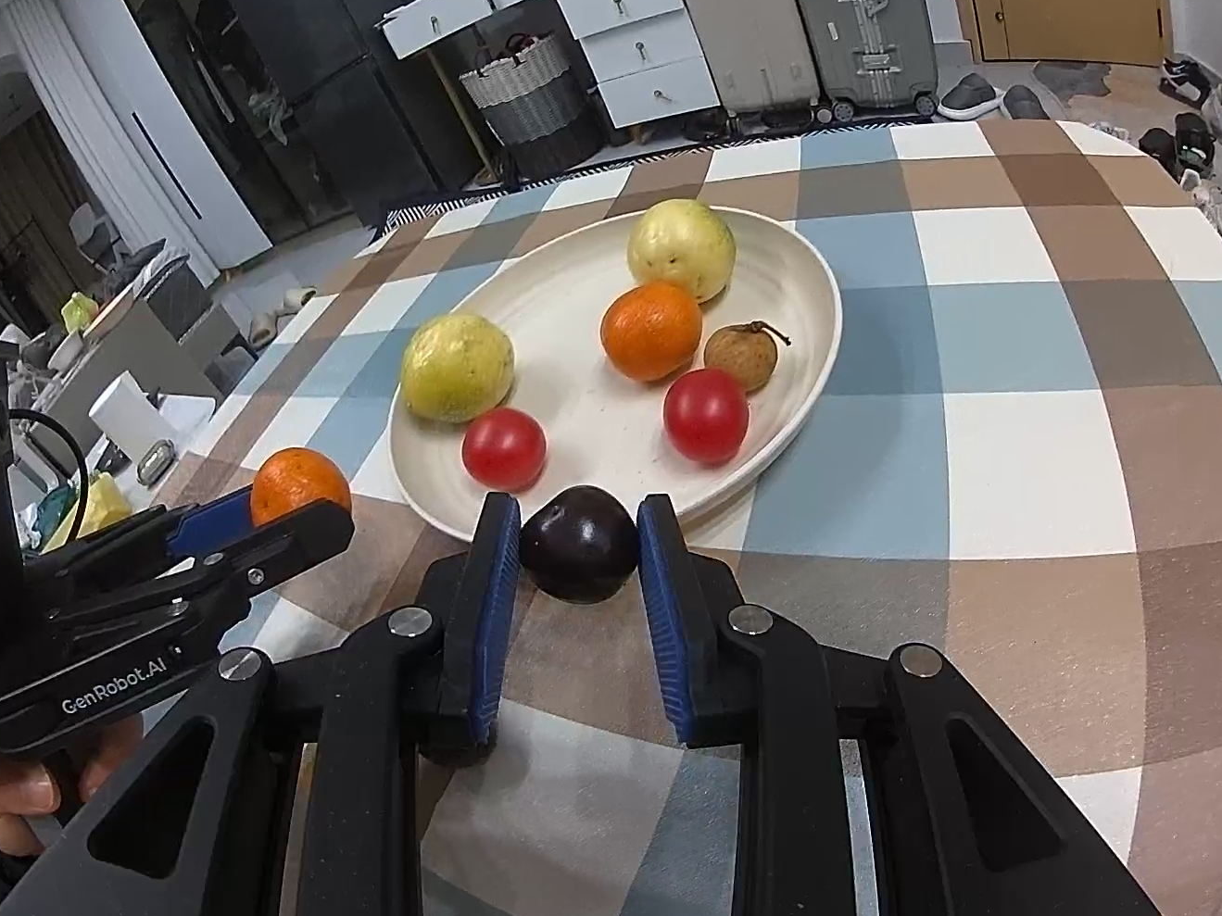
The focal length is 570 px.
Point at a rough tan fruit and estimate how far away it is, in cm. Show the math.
Pixel: (742, 351)
Edge pixels: (716, 331), (774, 369)
Size in pixels = sqrt((774 - 716)^2 + (369 - 331)^2) = 69 px
Real size: about 2.6 cm
Distance = focal length * real size / size in pixels = 570 * 2.6 / 69 = 21.5 cm
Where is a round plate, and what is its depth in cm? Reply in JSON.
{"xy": [551, 297], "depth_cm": 32.4}
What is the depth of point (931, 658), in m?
0.063
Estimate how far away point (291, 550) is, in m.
0.174
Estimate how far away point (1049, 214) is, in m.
0.218
